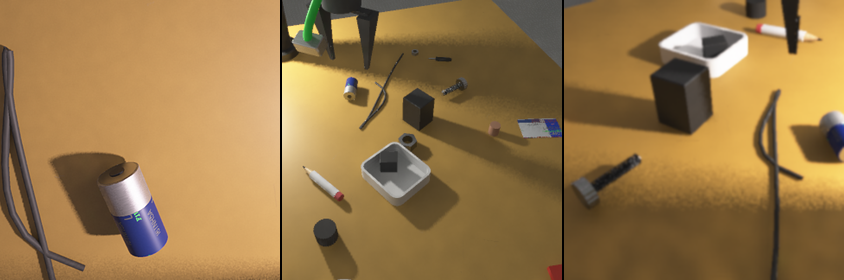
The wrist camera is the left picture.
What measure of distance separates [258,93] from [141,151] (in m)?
0.073

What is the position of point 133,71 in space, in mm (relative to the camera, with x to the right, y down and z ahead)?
(-4, -38, 173)

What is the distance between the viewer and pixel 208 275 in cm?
21.8

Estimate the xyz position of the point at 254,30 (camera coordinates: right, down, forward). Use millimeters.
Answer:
(60, -57, 168)

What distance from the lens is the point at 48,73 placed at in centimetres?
17.2

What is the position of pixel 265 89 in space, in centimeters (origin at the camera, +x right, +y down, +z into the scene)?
(7.0, -2.8, 17.8)

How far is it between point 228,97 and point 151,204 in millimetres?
74

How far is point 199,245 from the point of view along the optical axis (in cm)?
21.0

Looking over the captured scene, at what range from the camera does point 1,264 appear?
21.3cm

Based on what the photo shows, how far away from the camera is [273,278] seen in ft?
0.721

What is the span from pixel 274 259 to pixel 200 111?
0.116 m

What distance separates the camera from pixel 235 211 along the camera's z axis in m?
0.202

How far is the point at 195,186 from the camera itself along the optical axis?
0.644 feet

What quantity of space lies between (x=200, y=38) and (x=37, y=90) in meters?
0.094

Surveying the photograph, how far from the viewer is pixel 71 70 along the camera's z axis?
0.565 feet

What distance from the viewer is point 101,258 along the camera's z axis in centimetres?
21.2
